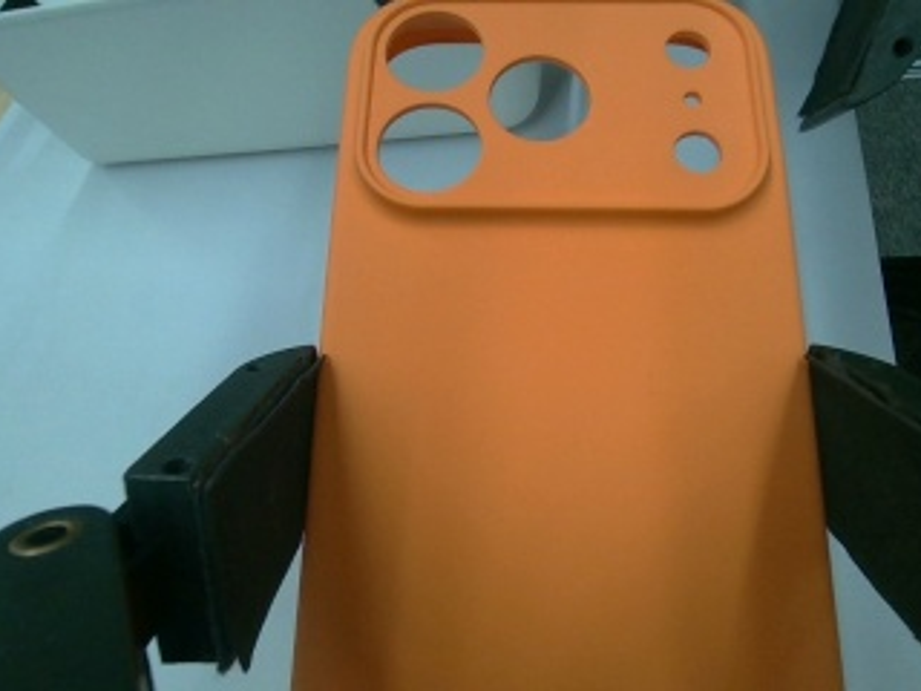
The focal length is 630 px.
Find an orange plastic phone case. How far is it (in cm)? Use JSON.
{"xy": [565, 539], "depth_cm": 8.0}
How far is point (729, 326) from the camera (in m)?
0.088
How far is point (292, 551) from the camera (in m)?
0.081
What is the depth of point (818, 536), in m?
0.081
